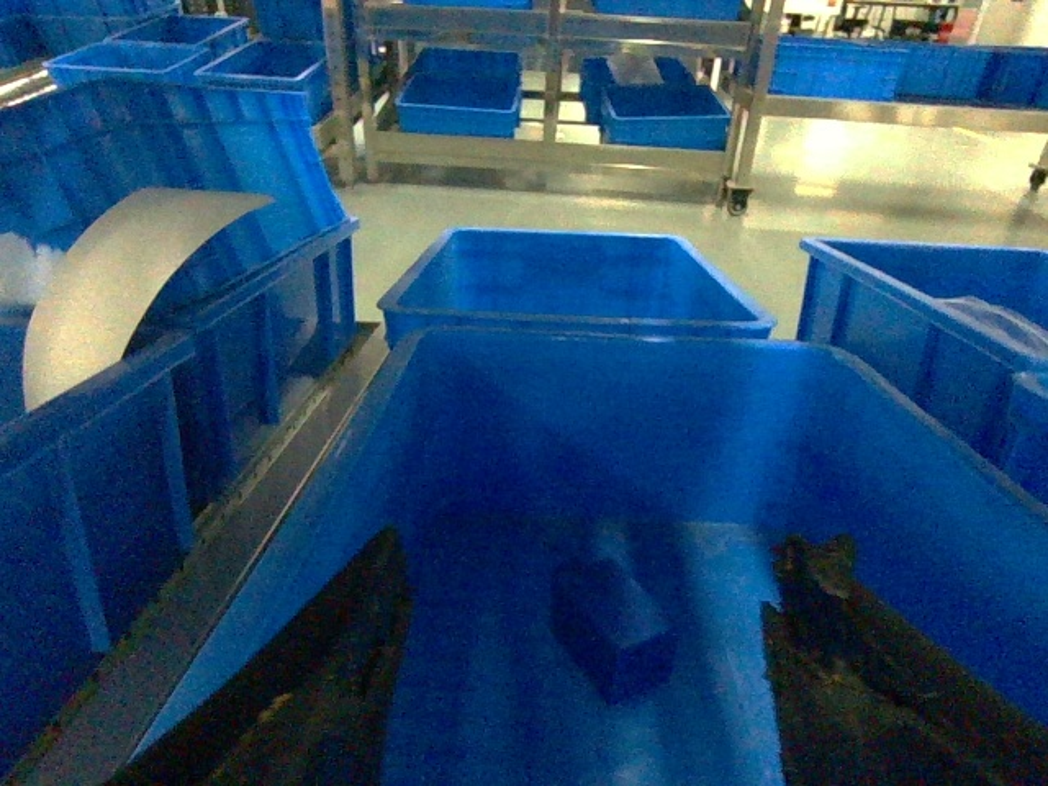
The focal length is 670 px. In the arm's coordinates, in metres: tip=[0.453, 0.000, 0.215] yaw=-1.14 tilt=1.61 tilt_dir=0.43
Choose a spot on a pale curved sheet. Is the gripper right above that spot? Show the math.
Pale curved sheet: at (123, 287)
Going straight down, the gripper lands: below the image
Error right in the image ≈ -0.262 m
Error up in the image ≈ 0.321 m
Image right, in the arm's axes = (cos(yaw), sin(yaw)) = (cos(-1.14), sin(-1.14)) = (0.418, -0.909)
Image up, in the arm's axes = (-sin(yaw), cos(yaw)) = (0.909, 0.418)
Move = error right × image right + error up × image up = -0.262 × (0.418, -0.909) + 0.321 × (0.909, 0.418) = (0.182, 0.372) m
Target = tip + move = (0.453, 0.000) + (0.182, 0.372) = (0.635, 0.372) m
Distance to move = √(0.182² + 0.372²) = 0.414 m
Lined up (within 0.02 m)? 0.414 ≥ 0.02, so no
